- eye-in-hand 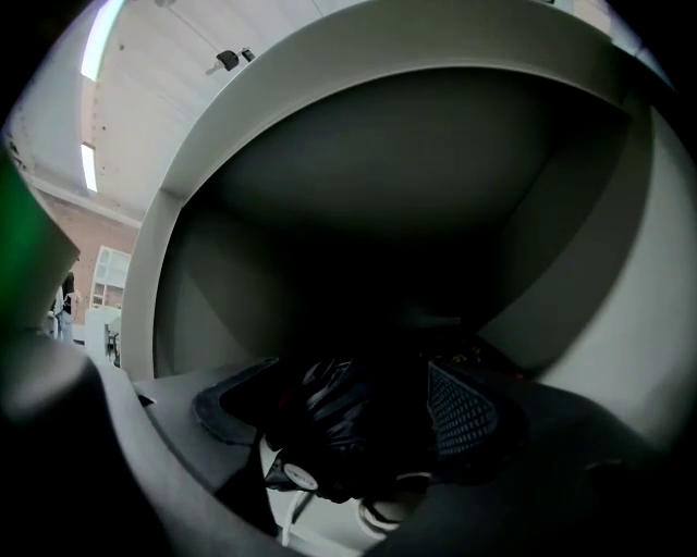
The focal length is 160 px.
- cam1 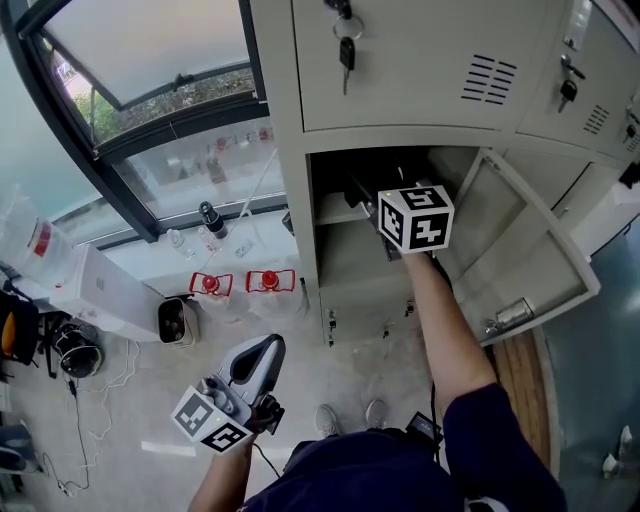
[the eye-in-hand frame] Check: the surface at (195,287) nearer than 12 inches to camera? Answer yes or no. yes
